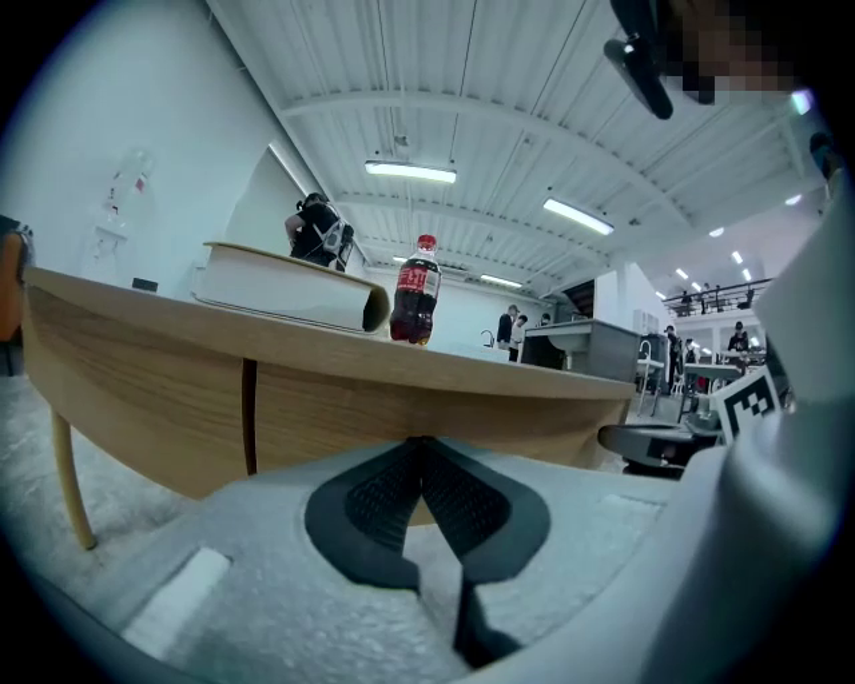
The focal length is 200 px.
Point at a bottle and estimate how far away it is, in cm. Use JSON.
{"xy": [414, 293], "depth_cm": 24.9}
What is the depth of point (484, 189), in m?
2.589
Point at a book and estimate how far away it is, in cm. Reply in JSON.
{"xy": [289, 287], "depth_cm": 12.4}
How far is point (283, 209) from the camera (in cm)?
228.1
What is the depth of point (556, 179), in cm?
198.4
